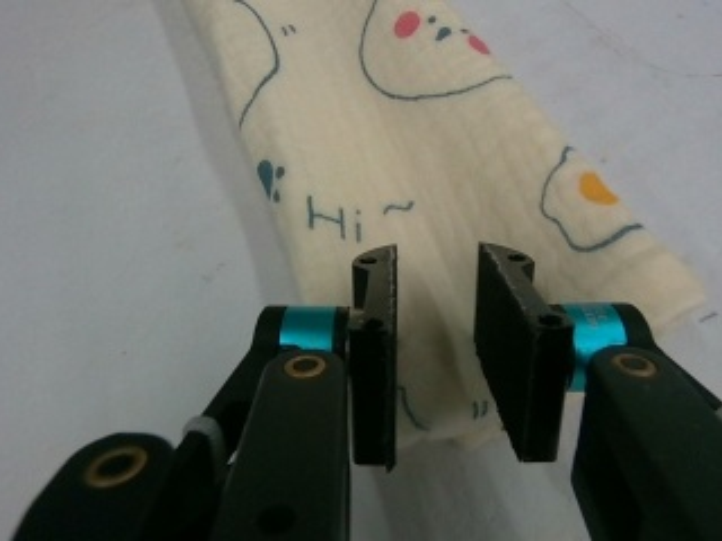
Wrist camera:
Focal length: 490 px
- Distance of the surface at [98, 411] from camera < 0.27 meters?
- yes
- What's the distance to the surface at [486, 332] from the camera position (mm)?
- roughly 91 millimeters
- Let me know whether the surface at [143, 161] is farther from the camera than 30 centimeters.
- no
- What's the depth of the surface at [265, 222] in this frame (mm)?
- roughly 136 millimeters
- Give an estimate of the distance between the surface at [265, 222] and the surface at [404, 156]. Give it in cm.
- roughly 4 centimeters
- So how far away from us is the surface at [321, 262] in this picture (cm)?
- roughly 11 centimeters
